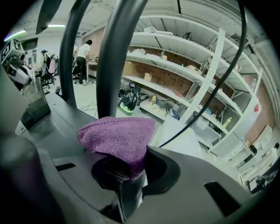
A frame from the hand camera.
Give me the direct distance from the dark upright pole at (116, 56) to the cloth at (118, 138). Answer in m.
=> 0.118 meters
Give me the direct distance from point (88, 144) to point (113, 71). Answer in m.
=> 0.114 meters
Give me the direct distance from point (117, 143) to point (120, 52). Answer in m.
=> 0.129 meters
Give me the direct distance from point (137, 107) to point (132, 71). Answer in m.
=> 0.753 meters
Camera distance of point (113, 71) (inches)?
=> 3.7 inches
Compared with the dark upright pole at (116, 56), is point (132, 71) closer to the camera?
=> no
